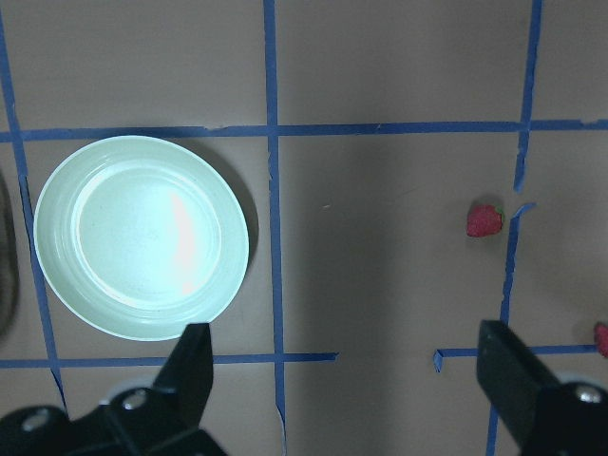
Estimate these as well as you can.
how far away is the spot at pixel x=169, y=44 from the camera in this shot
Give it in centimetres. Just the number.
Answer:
40.0
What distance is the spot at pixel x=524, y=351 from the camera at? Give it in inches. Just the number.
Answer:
4.9
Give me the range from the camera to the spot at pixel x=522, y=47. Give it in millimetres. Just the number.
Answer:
409
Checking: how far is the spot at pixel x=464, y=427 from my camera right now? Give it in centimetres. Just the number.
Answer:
50.3
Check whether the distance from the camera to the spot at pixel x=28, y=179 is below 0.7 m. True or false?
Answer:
true
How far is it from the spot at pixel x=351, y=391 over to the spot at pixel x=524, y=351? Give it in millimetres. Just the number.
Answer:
394
